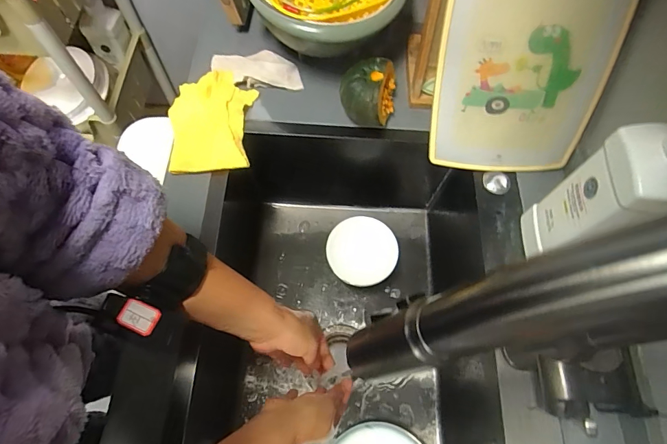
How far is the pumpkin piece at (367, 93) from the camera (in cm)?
58.5
